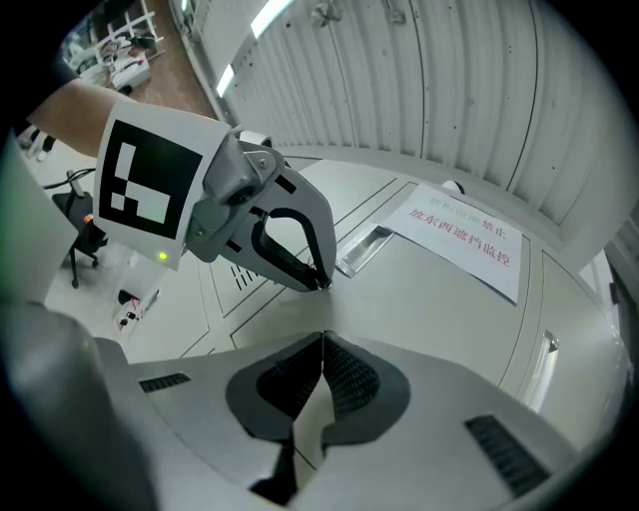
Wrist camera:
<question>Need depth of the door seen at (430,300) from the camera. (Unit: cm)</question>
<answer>roughly 14.3 centimetres</answer>
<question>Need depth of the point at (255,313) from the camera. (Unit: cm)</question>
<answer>roughly 18.7 centimetres</answer>
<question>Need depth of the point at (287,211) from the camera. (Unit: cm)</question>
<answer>roughly 11.6 centimetres</answer>
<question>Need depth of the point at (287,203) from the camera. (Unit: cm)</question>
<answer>roughly 11.0 centimetres</answer>
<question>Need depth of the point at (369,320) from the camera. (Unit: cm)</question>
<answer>roughly 15.0 centimetres</answer>
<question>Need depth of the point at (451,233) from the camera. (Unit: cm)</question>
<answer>roughly 18.4 centimetres</answer>
